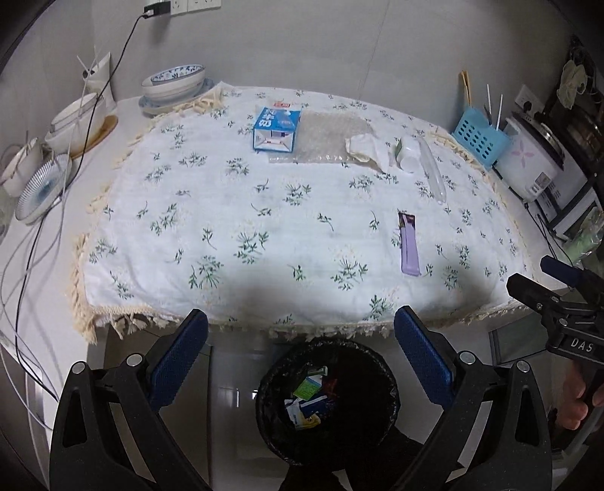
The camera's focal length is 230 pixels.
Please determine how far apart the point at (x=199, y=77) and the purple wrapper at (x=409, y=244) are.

about 51.8 centimeters

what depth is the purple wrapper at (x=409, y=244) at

about 28.7 centimeters

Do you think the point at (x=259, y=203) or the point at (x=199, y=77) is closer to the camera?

the point at (x=259, y=203)

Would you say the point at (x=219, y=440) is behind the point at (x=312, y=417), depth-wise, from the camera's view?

yes

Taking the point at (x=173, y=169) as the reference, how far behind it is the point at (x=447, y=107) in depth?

about 19.1 centimeters

